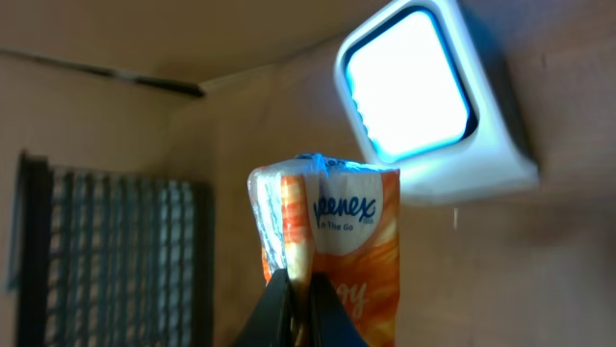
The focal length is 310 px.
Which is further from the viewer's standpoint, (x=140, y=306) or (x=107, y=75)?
(x=107, y=75)

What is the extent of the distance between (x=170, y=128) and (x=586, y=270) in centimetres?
86.7

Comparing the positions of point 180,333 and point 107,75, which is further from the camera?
point 107,75

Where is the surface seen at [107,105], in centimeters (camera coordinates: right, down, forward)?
(-53.5, -18.1, 83.8)

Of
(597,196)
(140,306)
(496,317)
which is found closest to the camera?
(597,196)

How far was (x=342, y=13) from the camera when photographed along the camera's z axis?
1.021ft

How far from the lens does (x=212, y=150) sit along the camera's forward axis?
2.011ft

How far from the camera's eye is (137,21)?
16.57 inches

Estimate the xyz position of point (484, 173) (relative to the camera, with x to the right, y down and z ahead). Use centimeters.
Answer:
(10.4, 0.0, 18.0)

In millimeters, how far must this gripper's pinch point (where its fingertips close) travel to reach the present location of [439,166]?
131

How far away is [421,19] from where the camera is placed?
6.85 inches

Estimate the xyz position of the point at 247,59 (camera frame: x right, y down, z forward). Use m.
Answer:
(-0.087, -0.172, 0.475)

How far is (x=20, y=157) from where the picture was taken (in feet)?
1.416

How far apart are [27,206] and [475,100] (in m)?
0.528

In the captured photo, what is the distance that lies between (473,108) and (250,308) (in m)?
0.418

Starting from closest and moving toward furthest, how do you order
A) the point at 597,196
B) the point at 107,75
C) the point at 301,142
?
the point at 597,196 < the point at 301,142 < the point at 107,75

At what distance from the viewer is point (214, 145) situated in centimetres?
60.6

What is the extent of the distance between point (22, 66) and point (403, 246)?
0.938 meters

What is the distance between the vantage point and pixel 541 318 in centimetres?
19.4

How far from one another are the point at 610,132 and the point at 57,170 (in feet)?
2.007

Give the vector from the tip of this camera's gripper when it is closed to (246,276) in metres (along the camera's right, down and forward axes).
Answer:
(-0.089, 0.125, 0.385)

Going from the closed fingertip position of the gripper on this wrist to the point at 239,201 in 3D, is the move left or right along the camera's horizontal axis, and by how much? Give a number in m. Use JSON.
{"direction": "left", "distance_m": 0.107}

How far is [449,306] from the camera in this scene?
0.782 feet

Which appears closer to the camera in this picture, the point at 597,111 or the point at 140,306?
the point at 597,111

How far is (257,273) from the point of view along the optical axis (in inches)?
17.91

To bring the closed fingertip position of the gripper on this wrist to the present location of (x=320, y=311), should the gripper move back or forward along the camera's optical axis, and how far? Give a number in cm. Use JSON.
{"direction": "back", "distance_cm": 2.8}

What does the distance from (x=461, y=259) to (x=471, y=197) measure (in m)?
0.048
